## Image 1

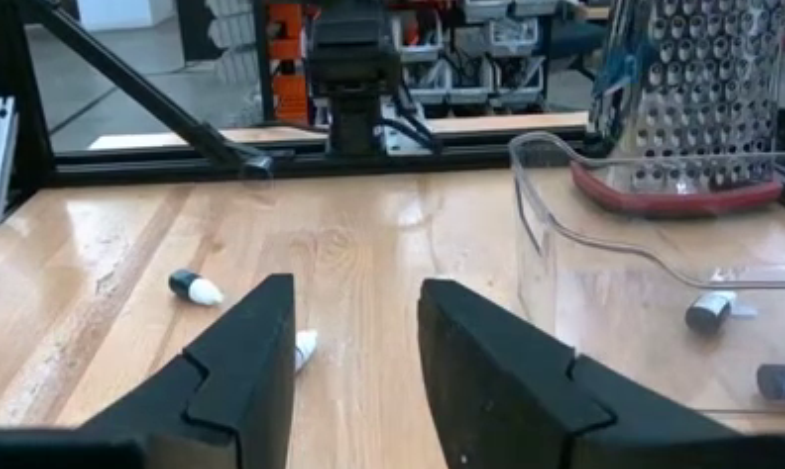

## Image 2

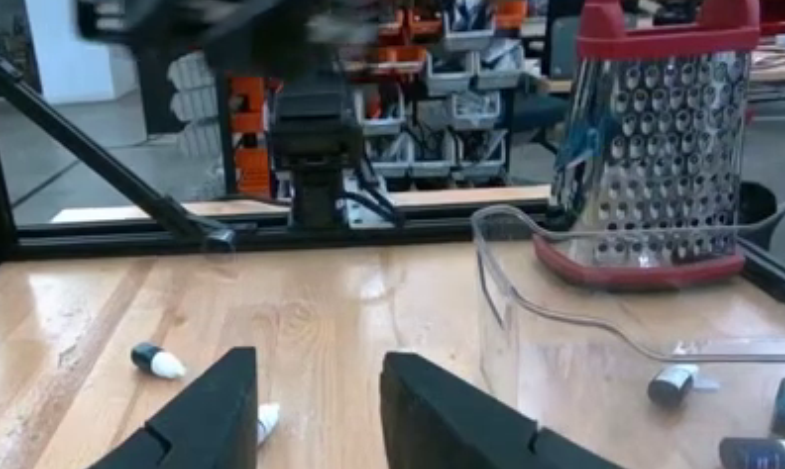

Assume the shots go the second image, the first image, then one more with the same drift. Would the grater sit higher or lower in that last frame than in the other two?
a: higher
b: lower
a: higher

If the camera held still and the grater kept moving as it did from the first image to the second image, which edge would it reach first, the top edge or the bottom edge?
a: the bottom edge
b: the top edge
a: the bottom edge

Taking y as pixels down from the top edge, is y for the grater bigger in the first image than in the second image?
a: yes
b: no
b: no

